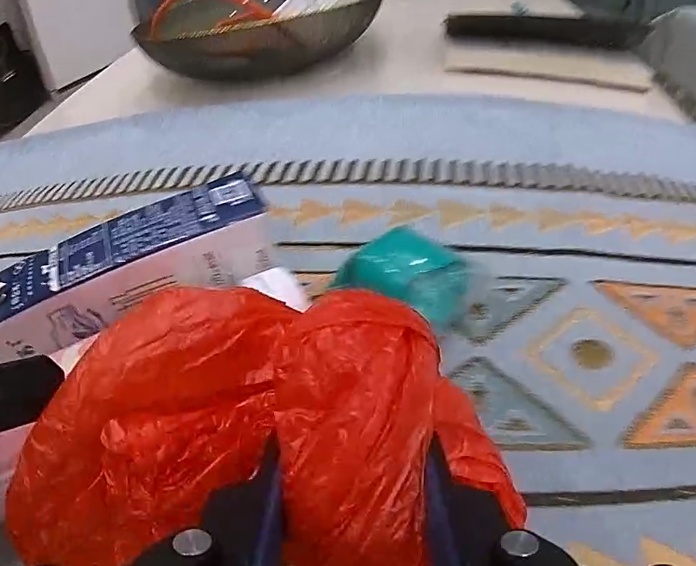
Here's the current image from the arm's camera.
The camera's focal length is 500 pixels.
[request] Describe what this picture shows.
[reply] A gripper holds a crumpled plastic bag above a table with a patterned cloth, with a box, a small wrapped item and a bowl also in view.
[request] Give me the range from the camera to the crumpled orange plastic bag at 262,418. Answer in metres.
[reply] 0.107
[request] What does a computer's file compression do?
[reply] It encodes data more compactly so that a file takes up less storage space.
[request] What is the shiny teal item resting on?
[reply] It is resting on a patterned cloth spread over the table.
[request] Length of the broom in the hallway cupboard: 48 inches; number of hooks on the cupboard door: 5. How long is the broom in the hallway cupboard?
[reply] The broom is 48 inches long.
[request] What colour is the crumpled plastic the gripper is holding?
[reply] Red-orange
